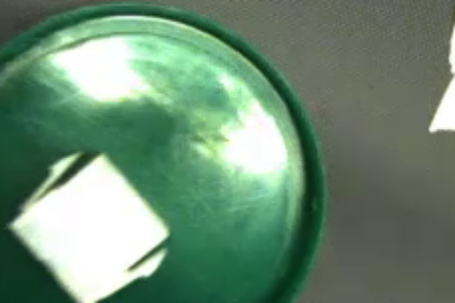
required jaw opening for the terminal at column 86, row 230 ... 2.3 cm
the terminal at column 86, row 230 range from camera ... 20.5 cm
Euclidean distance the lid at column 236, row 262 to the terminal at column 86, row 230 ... 2.7 cm
